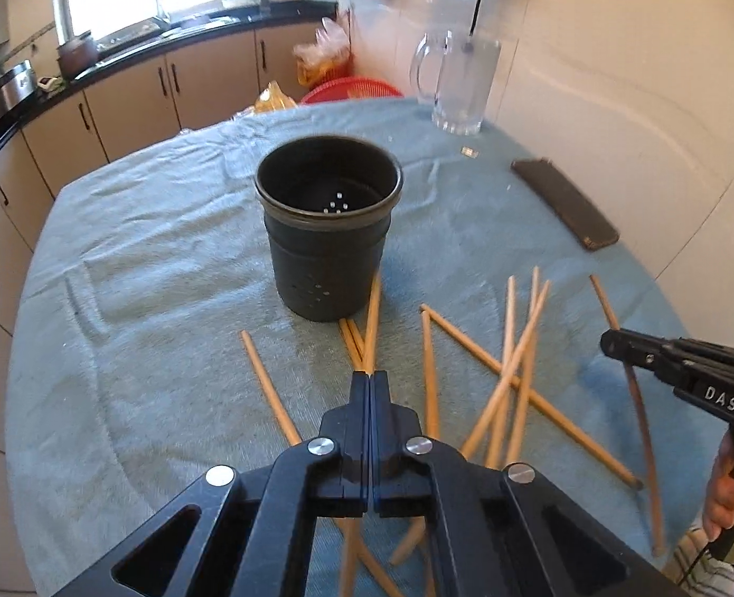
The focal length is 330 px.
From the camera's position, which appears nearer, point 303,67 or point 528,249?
point 528,249

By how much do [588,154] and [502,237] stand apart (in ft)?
1.05

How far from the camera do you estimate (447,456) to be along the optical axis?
0.07 metres

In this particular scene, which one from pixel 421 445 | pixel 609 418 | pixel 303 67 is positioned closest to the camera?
pixel 421 445

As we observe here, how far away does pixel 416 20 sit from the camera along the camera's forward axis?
2.006 feet

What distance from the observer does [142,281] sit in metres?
0.23

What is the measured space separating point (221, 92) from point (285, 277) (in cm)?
128.9

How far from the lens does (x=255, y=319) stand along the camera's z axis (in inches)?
8.67

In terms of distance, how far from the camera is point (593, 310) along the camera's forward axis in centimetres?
25.0

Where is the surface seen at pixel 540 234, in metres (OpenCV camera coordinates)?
(0.183, -0.067, 0.303)

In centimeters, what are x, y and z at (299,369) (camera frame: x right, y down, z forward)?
(-4.3, 4.6, 20.3)

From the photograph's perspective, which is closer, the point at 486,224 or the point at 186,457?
the point at 186,457

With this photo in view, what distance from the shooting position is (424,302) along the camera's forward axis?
241 millimetres

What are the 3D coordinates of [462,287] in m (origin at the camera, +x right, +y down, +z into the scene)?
(0.076, -0.009, 0.252)

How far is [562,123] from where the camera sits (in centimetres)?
43.0

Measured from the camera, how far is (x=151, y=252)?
24.7cm

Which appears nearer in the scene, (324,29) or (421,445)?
(421,445)

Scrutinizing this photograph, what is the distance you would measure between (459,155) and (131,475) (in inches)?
18.25

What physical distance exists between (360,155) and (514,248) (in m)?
0.18

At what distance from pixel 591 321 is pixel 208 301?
12.73 inches

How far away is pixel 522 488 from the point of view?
0.06 m

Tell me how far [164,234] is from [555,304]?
0.36 metres

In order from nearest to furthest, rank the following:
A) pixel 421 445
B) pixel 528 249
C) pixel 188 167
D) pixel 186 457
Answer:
1. pixel 421 445
2. pixel 186 457
3. pixel 528 249
4. pixel 188 167
